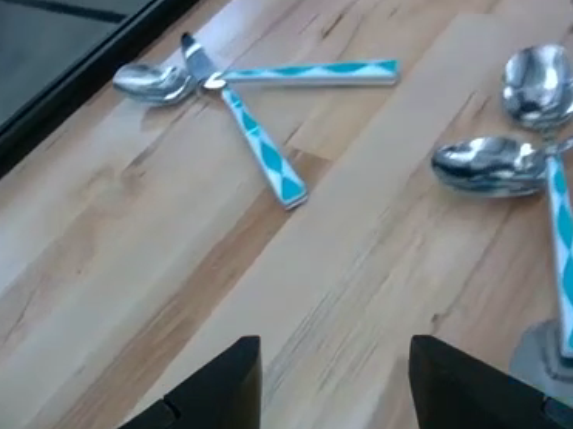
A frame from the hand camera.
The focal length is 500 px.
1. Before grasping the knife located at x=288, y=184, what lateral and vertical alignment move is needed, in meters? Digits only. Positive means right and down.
-0.012, -0.007
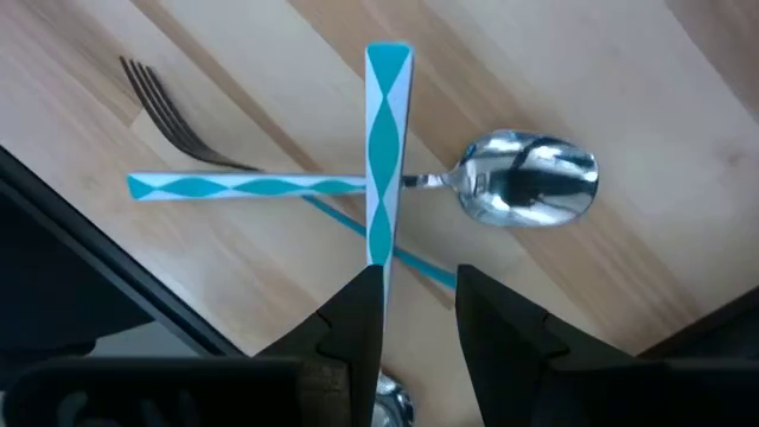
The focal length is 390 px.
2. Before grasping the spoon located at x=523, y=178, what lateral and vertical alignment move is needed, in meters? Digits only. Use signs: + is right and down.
0.041, -0.018
